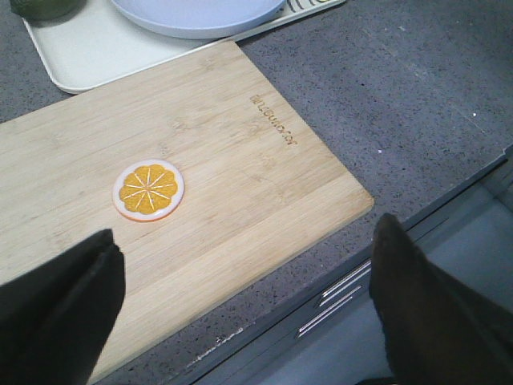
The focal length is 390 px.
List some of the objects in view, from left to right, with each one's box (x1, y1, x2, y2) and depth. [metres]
- wooden cutting board: [0, 43, 373, 380]; 0.333 m
- white tray: [24, 0, 345, 94]; 0.434 m
- orange slice coaster: [112, 159, 184, 221]; 0.323 m

